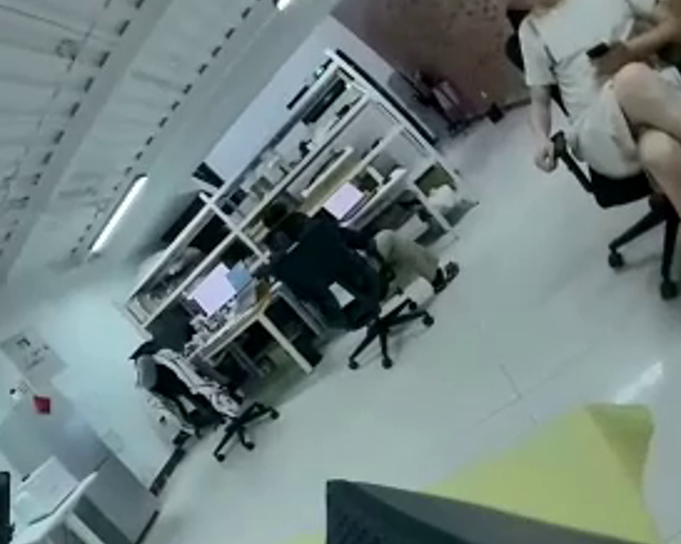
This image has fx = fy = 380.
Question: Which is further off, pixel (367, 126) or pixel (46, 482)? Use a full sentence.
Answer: Out of pixel (367, 126) and pixel (46, 482), the one further from the camera is pixel (367, 126).

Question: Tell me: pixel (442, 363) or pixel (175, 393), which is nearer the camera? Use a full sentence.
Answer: Comparing how far pixel (442, 363) and pixel (175, 393) are from the camera, the nearer is pixel (442, 363).

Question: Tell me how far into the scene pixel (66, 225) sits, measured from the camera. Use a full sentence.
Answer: Pixel (66, 225) has a depth from the camera of 10.9 feet.

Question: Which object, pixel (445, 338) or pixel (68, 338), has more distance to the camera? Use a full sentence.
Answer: From the camera's viewpoint, the farther of pixel (445, 338) and pixel (68, 338) is pixel (68, 338).

